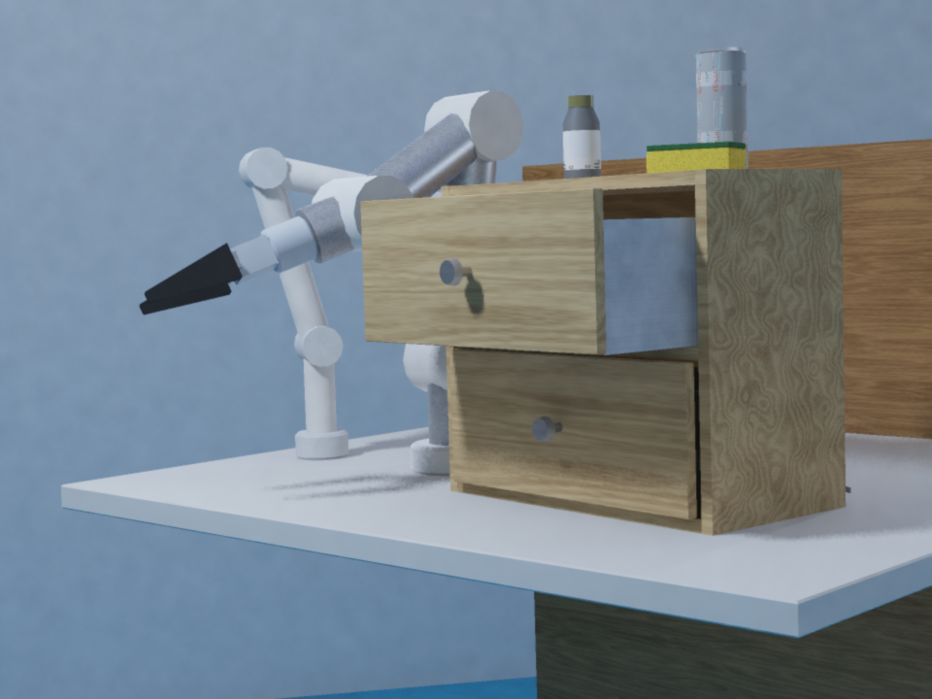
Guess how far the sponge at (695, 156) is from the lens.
5.3ft.
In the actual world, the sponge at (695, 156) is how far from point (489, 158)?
1.3ft.
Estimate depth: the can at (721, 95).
5.5ft.
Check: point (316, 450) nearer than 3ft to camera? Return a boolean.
False
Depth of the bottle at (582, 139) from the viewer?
5.9ft.
